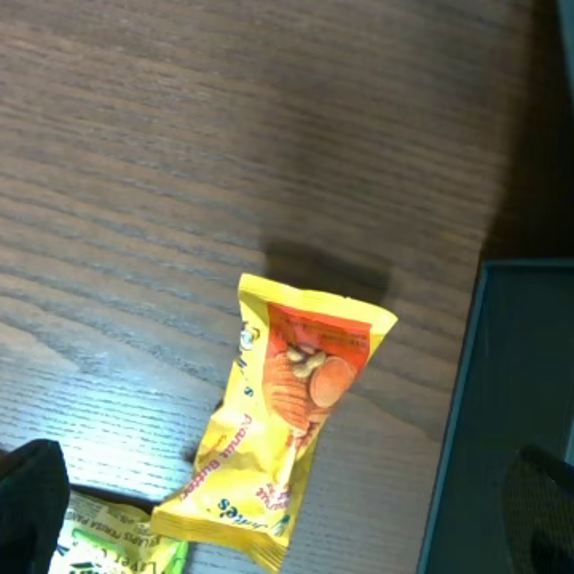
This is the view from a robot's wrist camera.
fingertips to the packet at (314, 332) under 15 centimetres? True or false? true
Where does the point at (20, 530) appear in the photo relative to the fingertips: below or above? below
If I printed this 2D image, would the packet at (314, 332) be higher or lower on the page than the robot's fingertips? higher
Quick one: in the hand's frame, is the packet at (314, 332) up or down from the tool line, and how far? 3.1 centimetres down
